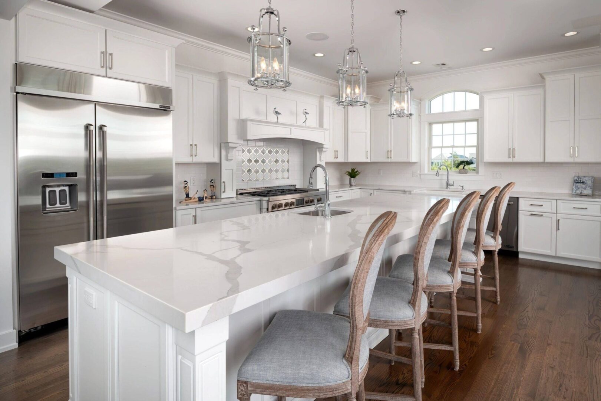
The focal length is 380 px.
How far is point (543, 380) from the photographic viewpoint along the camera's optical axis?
233 centimetres

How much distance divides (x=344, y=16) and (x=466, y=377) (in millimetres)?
3451

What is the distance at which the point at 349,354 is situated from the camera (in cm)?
134

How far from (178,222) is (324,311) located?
7.23 ft

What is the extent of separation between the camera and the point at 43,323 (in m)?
2.97

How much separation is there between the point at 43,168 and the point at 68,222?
45 cm

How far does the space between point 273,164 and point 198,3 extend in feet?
8.61

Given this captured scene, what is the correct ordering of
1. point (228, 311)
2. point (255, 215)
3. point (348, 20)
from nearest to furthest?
point (228, 311), point (255, 215), point (348, 20)

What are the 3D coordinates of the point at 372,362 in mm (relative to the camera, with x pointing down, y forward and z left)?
(1093, 2562, -488)

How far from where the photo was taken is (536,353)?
2.66 metres

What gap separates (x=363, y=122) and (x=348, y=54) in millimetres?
3932

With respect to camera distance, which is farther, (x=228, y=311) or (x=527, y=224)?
(x=527, y=224)

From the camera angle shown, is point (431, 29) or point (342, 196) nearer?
point (431, 29)

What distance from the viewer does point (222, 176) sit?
15.2 feet

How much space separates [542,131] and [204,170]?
4606 mm

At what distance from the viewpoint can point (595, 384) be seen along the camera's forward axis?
2275mm

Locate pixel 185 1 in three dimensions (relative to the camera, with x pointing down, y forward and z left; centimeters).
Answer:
(-189, 360, 109)

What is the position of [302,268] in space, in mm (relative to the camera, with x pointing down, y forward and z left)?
(257, 1439, -8)

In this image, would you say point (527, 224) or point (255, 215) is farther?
point (527, 224)

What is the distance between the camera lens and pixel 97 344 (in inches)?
62.4

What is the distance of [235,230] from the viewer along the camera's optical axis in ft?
7.36

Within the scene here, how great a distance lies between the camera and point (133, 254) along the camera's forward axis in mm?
1661

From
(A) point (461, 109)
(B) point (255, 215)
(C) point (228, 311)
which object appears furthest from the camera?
(A) point (461, 109)
